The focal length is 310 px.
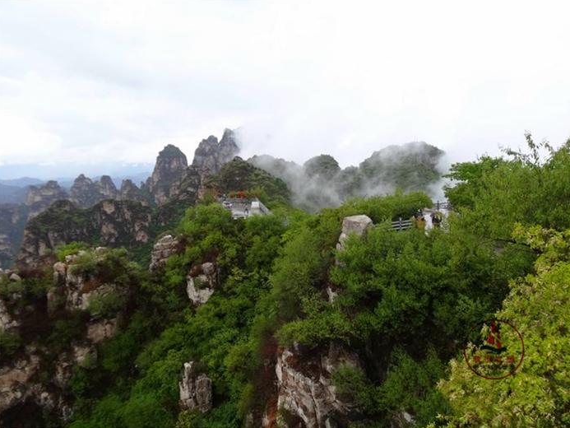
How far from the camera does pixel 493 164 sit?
22837 millimetres

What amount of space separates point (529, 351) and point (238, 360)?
15954mm

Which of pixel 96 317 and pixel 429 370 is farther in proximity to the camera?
pixel 96 317

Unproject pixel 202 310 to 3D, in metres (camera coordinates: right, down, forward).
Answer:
(-6.18, 7.28, 23.67)

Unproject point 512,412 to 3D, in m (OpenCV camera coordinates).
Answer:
(4.84, 4.22, 6.68)

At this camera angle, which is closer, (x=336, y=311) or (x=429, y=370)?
(x=429, y=370)

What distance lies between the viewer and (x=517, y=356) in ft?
25.2

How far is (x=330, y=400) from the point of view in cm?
1349

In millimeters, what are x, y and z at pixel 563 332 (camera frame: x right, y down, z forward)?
(6730, 2873, 7586)

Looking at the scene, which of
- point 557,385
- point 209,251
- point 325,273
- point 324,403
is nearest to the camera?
point 557,385

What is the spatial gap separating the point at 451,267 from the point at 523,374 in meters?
5.77

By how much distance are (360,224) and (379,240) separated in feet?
6.36

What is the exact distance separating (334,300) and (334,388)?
3.57 m

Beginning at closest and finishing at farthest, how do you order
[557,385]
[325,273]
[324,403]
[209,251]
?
[557,385] < [324,403] < [325,273] < [209,251]

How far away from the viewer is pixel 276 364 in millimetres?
17193

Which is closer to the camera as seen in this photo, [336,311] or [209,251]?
[336,311]

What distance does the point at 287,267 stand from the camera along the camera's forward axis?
17002 millimetres

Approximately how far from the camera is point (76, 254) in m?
25.9

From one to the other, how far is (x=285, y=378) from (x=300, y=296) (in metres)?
3.95

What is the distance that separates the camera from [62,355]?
22575 millimetres

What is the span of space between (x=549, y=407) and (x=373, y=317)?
6.78m

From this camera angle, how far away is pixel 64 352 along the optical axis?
22653 millimetres

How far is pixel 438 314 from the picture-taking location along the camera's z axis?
38.7 ft
